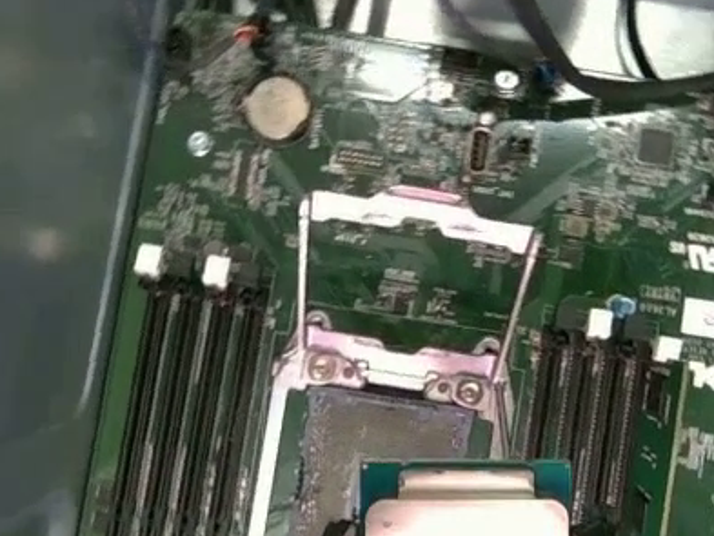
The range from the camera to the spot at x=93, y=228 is 0.216m.
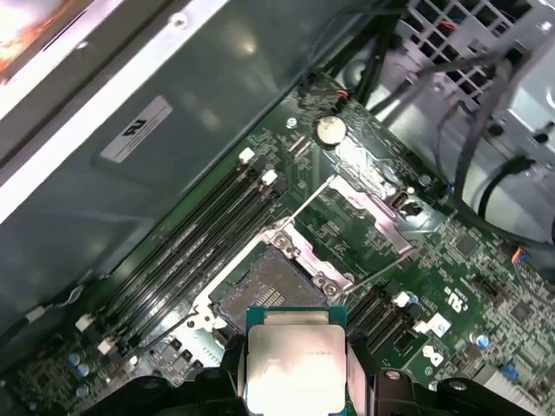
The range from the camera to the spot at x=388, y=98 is 0.257m.
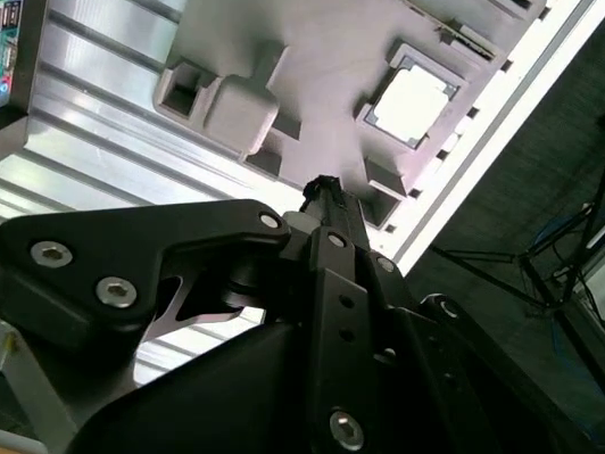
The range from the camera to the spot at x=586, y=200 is 1.309m.
